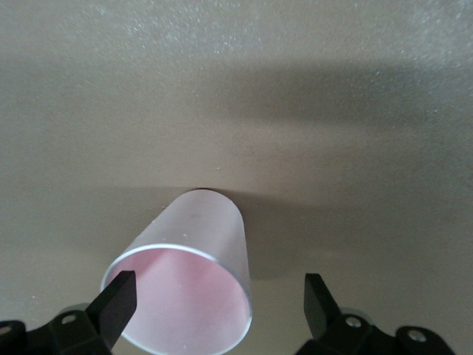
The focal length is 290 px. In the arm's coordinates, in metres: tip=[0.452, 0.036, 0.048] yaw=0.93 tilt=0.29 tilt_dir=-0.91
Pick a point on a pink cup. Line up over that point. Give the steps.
Pink cup: at (193, 285)
Spot straight below the gripper: (231, 233)
Offset right in the image ≈ -0.022 m
Offset up in the image ≈ -0.018 m
Image right, in the arm's axes = (cos(yaw), sin(yaw)) = (cos(0.93), sin(0.93)) = (0.598, 0.802)
Image up, in the arm's axes = (-sin(yaw), cos(yaw)) = (-0.802, 0.598)
Move = offset right · image right + offset up · image up = -0.022 · (0.598, 0.802) + (-0.018) · (-0.802, 0.598) = (0.001, -0.028) m
Target = tip + move = (0.452, 0.036) + (0.001, -0.028) = (0.453, 0.008) m
Distance to move = √(0.001² + (-0.028)²) = 0.028 m
Lined up before the move (within 0.02 m)? 0.028 ≥ 0.02, so no
